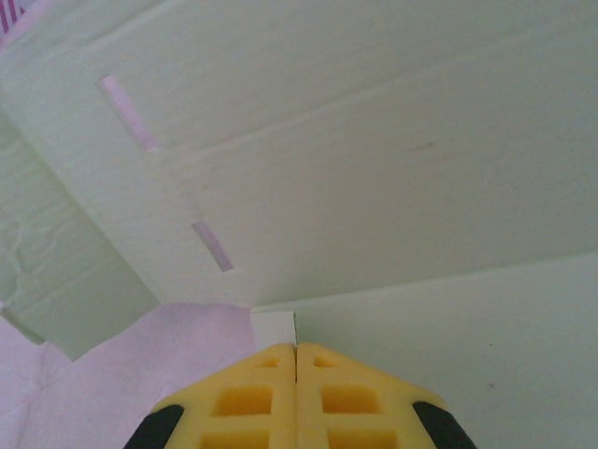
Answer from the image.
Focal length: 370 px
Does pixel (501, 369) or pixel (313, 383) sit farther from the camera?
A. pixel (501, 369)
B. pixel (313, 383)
A
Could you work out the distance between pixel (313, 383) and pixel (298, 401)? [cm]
0.6 centimetres
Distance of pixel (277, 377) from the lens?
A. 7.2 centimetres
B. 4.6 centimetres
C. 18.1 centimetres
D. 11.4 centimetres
A
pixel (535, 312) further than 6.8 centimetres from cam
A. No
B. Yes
B
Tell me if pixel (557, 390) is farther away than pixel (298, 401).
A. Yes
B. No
A
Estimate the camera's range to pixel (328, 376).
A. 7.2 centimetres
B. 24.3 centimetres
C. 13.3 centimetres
A
